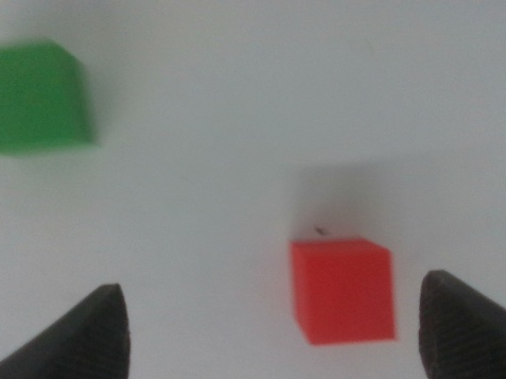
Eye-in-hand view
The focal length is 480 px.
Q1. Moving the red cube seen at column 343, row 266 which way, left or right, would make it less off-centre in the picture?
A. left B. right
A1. A

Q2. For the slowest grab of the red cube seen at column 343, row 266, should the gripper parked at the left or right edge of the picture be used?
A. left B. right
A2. A

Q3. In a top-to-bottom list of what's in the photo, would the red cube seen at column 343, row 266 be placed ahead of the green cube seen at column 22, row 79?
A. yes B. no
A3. B

